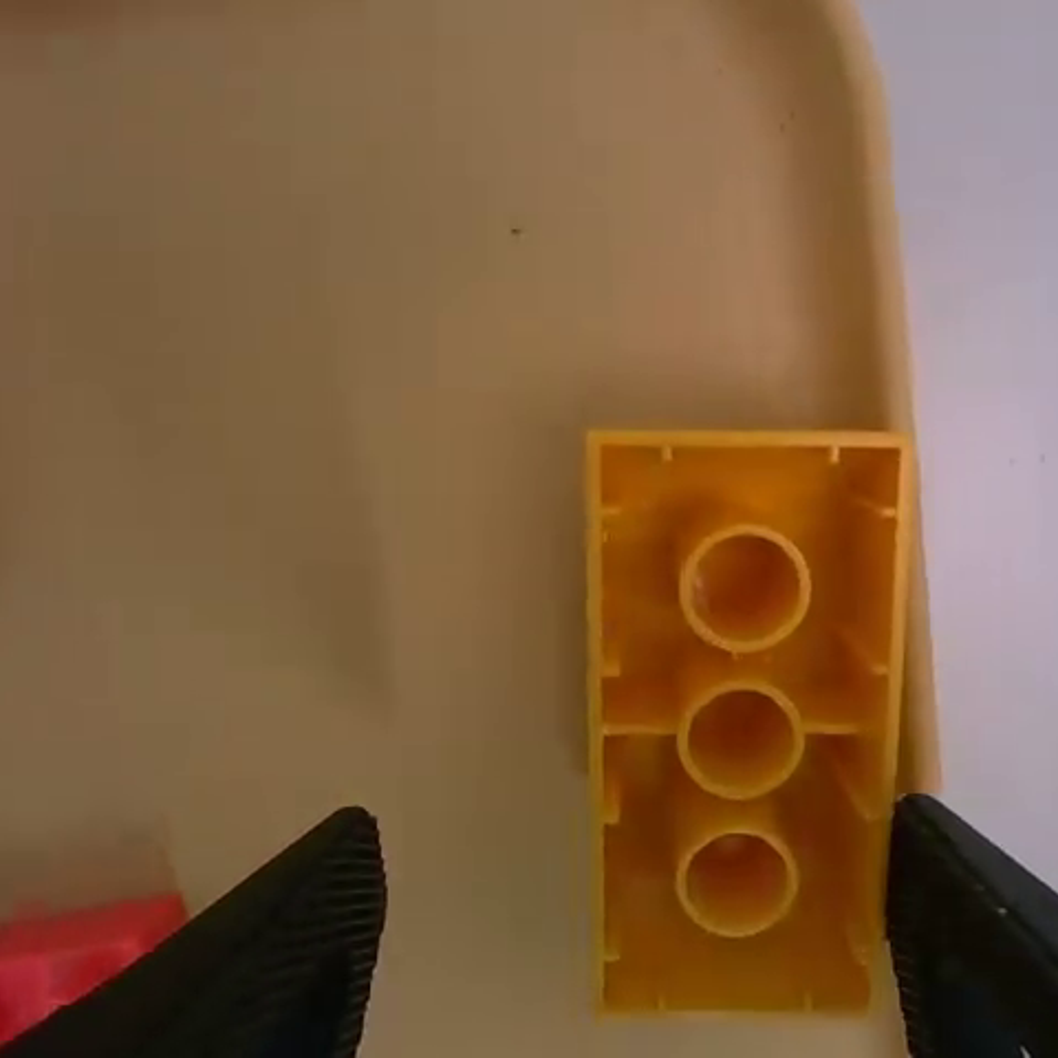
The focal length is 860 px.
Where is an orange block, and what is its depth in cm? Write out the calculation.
Location: (743, 975)
Edges: (748, 433), (748, 1010)
Apparent span = 1010 - 433 = 577 px
Actual span ≈ 6.3 cm
Distance from the camera = focal length * actual span / apparent span = 860 * 6.3 / 577 = 9.4 cm
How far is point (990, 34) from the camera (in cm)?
10.0
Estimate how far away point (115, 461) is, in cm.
10.7
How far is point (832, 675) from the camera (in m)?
0.09
